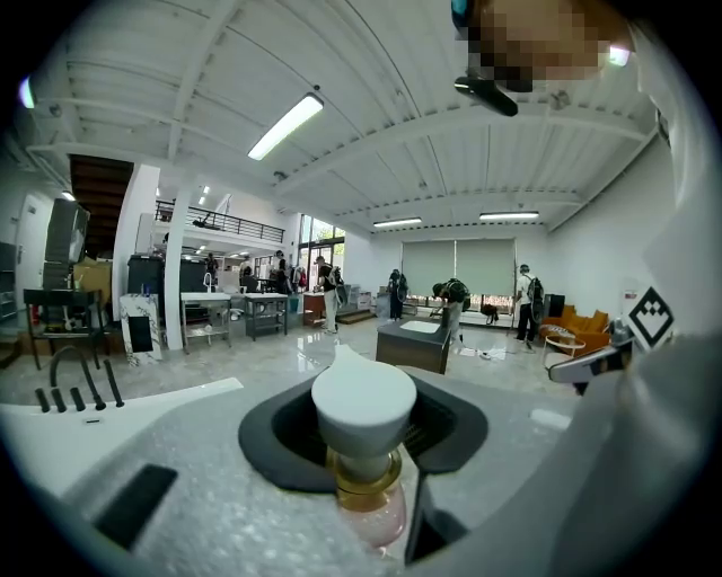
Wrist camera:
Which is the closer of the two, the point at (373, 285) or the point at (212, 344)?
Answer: Pretty sure it's the point at (212, 344).
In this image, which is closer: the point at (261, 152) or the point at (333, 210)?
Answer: The point at (261, 152) is nearer the lens.
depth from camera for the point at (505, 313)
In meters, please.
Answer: Somewhere near 4.00 m.
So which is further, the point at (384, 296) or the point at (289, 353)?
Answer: I think the point at (384, 296).
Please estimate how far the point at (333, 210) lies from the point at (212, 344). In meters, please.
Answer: ~3.91 m
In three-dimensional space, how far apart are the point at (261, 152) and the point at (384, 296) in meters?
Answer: Approximately 4.59 m.
